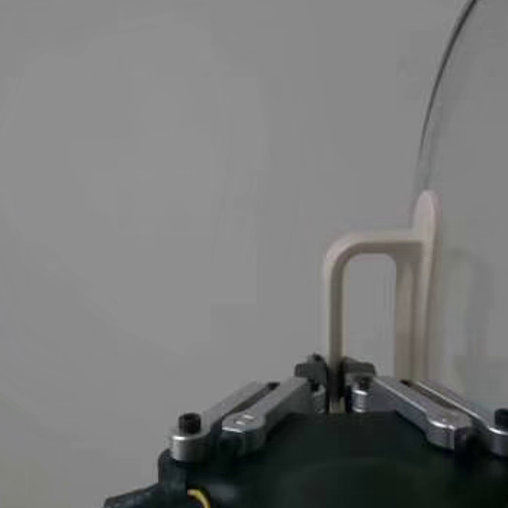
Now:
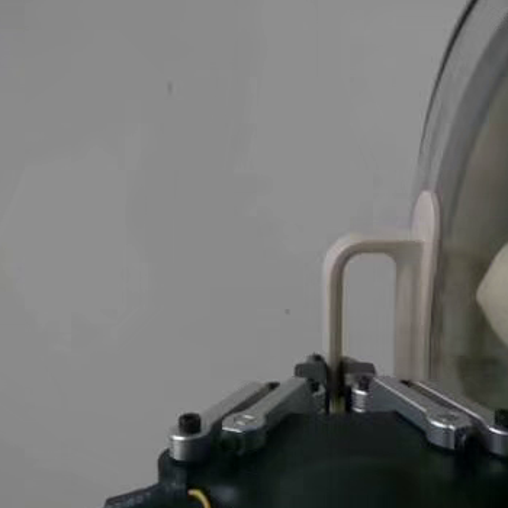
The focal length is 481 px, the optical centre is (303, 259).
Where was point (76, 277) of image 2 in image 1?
[191, 21]
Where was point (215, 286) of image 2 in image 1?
[332, 23]
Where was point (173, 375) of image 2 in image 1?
[287, 124]
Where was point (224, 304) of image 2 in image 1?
[341, 42]
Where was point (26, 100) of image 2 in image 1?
out of view
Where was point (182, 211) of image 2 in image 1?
out of view
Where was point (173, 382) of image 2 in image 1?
[286, 131]
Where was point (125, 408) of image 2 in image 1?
[238, 161]
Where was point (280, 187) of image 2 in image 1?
out of view
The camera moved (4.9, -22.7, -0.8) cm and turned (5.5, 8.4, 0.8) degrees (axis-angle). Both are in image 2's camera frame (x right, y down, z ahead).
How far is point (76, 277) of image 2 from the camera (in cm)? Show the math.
In image 1: (191, 21)
Lens distortion: small
Without the rotation = (191, 21) rotated by (-5.5, -8.4, -0.8) degrees = (117, 69)
Shift in y = 69 - 277 = -208 px
Pixels from centre = 69 - 259 = -190 px
Depth = (focal length · move down - pixels from centre · move ahead) / shift = (481 · (-22.7) - (-190) · (-0.8)) / (-208) = (-10918.7 - 152) / (-208) = -11070.7 / (-208) = 53.2 cm
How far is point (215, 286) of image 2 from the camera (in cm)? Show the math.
In image 1: (332, 23)
Lens distortion: small
Without the rotation = (332, 23) rotated by (-5.5, -8.4, -0.8) degrees = (259, 78)
Shift in y = 78 - 286 = -208 px
Pixels from centre = 78 - 259 = -181 px
Depth = (focal length · move down - pixels from centre · move ahead) / shift = (481 · (-22.7) - (-181) · (-0.8)) / (-208) = (-10918.7 - 144.8) / (-208) = -11063.5 / (-208) = 53.2 cm
